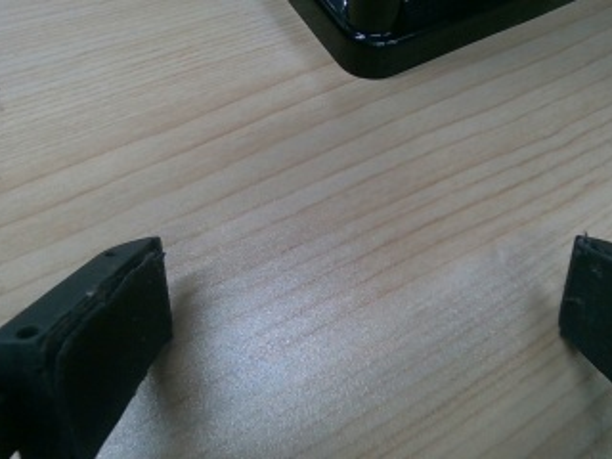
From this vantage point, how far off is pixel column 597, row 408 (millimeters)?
86 millimeters

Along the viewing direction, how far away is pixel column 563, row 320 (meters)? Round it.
0.09 meters

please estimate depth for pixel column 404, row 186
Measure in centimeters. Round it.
11 centimeters

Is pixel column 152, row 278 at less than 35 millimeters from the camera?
no

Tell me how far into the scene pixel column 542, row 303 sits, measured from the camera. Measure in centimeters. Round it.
10 centimeters

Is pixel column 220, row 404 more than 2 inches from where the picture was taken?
yes

